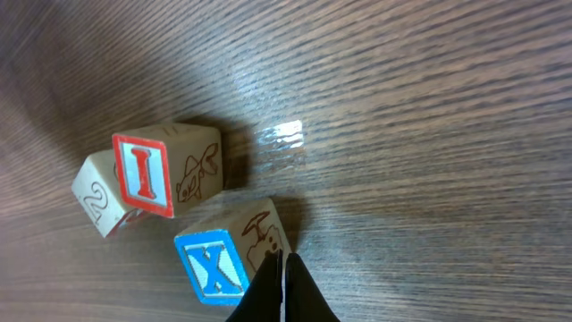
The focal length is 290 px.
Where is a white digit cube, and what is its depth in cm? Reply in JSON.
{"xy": [96, 184], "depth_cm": 12.6}
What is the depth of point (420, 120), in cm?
9.0
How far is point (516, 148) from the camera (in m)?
0.081
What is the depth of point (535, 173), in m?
0.080
